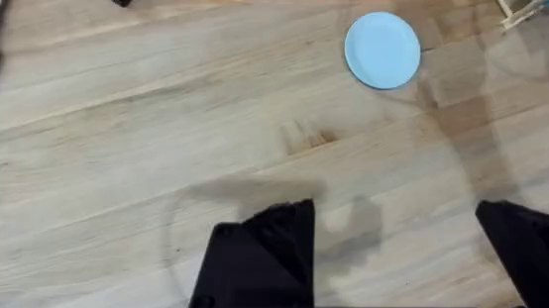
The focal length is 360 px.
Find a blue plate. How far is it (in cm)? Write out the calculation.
Position in the image: (382, 50)
Edge pixels: (344, 51), (420, 51)
Size in the image = 420 - 344 = 76 px
True size: about 11.5 cm
Depth = focal length * true size / size in the image = 360 * 11.5 / 76 = 54.5 cm
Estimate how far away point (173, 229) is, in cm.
47.3
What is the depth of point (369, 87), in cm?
52.7
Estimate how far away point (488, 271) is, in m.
0.534
